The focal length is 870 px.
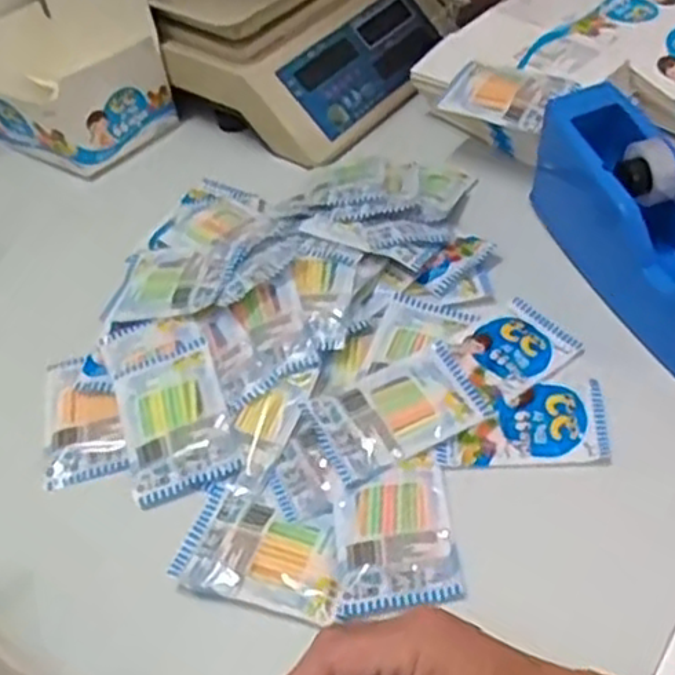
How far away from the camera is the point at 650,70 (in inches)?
26.57

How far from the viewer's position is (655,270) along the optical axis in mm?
540

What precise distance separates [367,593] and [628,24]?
527 mm

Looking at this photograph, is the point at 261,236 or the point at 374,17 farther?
the point at 374,17

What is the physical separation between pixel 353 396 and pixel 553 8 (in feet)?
1.466

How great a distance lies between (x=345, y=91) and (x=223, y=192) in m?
0.142

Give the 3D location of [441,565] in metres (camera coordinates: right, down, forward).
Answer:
(0.057, 0.124, 0.473)

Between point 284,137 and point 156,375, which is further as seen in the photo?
point 284,137

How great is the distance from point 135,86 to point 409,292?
0.339m

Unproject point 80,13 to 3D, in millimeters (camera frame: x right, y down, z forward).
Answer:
(-231, -295, 807)

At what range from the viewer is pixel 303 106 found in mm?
730

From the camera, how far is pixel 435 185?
668 millimetres

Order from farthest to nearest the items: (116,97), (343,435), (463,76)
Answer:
(116,97) → (463,76) → (343,435)

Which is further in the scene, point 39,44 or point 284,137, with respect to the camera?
point 39,44

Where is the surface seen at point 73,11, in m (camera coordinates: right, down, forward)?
(-0.238, -0.297, 0.808)

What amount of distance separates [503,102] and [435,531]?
0.348 meters

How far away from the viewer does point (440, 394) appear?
1.745ft

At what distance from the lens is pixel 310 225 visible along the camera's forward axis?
63.1 cm

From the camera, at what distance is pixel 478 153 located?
717mm

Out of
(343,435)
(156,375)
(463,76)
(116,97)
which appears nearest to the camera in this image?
(343,435)

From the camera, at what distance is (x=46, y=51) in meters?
0.827

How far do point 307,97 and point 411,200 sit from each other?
162 mm

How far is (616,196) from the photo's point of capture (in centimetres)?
54.7
